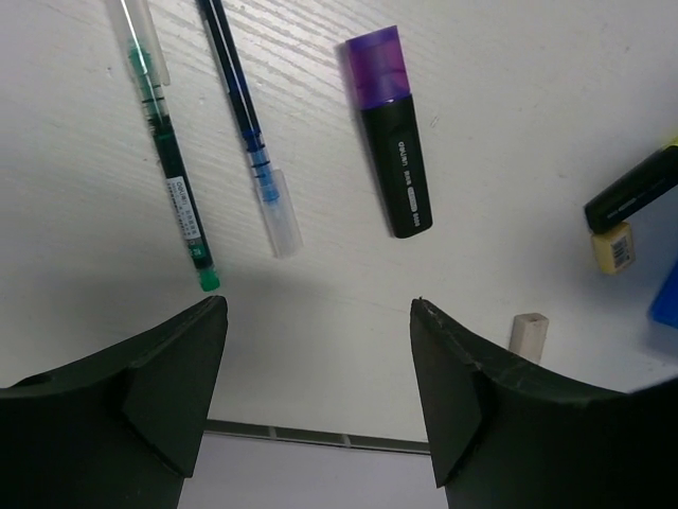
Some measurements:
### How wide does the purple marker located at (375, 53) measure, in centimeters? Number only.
2.5

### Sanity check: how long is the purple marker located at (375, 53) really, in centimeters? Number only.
10.3

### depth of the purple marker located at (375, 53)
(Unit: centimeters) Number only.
19.4

